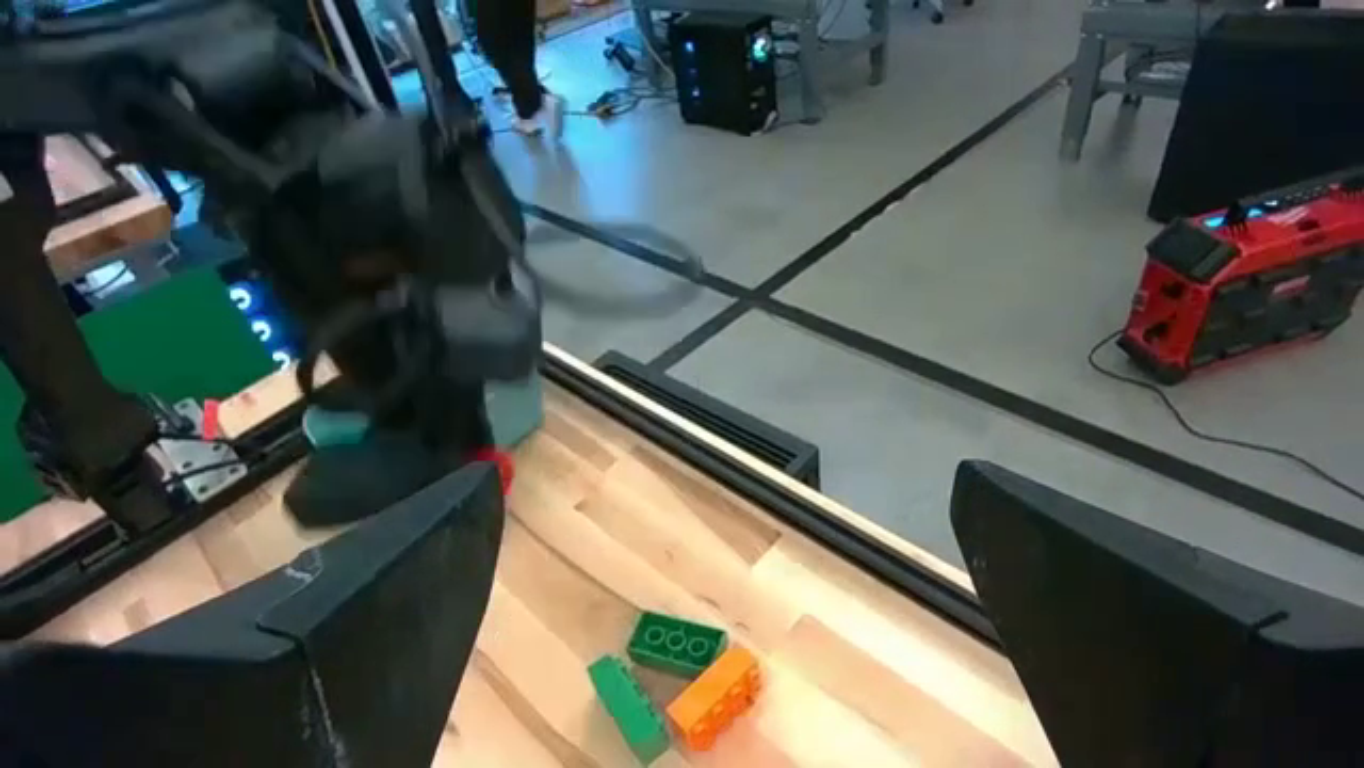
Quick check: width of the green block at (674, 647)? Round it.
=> 4 centimeters
